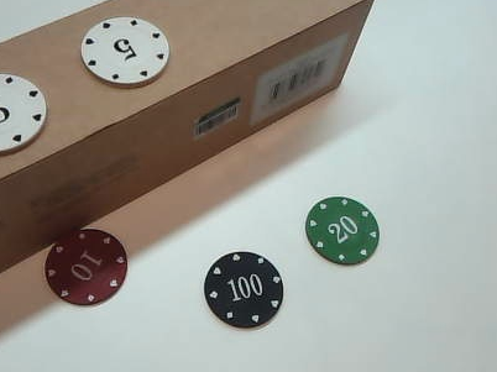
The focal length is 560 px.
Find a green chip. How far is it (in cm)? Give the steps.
Pixel: (341, 230)
Edges: (305, 231), (378, 231)
Span in the image = 378 - 305 = 73 px
Actual span: about 3.9 cm
Distance = focal length * actual span / span in the image = 560 * 3.9 / 73 = 29.9 cm
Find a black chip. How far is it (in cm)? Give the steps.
Pixel: (245, 289)
Edges: (204, 287), (283, 293)
Span in the image = sqrt((283 - 204)^2 + (293 - 287)^2) = 79 px
Actual span: about 3.9 cm
Distance = focal length * actual span / span in the image = 560 * 3.9 / 79 = 27.6 cm
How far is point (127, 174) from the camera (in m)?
0.27
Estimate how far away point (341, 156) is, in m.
0.32
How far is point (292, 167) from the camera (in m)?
0.31
